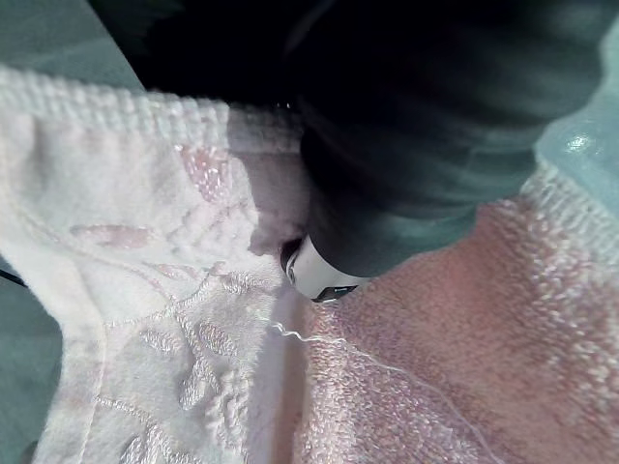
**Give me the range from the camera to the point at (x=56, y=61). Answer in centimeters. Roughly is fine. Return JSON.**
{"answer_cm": 14}

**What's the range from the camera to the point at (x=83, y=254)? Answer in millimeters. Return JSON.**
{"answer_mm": 112}

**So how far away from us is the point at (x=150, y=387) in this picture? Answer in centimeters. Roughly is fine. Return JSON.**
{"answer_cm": 13}

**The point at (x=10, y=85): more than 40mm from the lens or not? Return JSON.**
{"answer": true}

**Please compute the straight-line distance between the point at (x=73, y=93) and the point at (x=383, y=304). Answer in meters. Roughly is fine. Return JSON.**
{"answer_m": 0.12}

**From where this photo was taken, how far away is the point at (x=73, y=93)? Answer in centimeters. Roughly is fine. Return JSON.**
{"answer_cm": 9}

